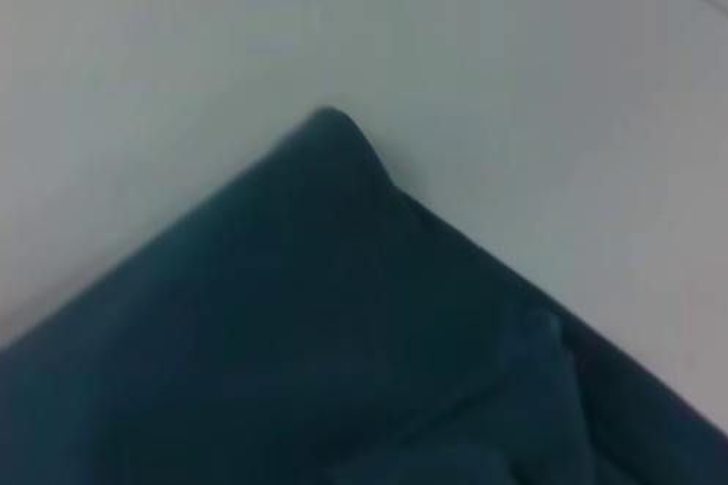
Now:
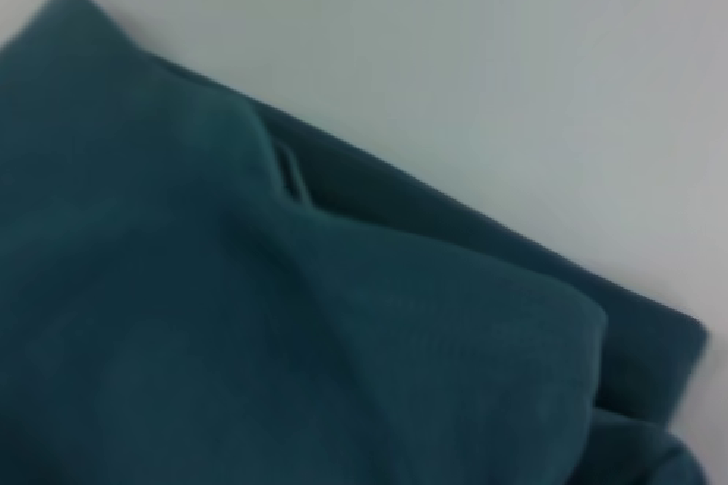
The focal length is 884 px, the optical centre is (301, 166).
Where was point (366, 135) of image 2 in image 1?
[652, 342]
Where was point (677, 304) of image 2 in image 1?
out of view
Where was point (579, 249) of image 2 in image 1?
out of view
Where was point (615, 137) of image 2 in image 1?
out of view
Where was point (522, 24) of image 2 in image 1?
out of view
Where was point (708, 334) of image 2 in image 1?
out of view
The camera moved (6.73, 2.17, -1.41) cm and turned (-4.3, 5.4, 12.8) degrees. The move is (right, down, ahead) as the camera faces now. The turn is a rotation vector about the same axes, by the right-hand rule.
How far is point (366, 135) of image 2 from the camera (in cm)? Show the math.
Match in image 1: (652, 342)
Lens distortion: small
Corrected for the turn = (652, 342) rotated by (4.3, -5.4, -12.8) degrees = (578, 200)
Disparity in x = 578 - 366 = 212 px
Pixels from centre = 578 - 301 = 277 px
Depth = (focal length * move right - pixels from centre * move ahead) / disparity = (884 * 6.73 - 277 * (-1.41)) / 212 = (5949.32 - (-390.57)) / 212 = 6339.89 / 212 = 29.9 cm
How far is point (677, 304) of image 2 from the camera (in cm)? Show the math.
Match in image 1: out of view, so can't triangulate
Estimated depth ≈ 26.6 cm
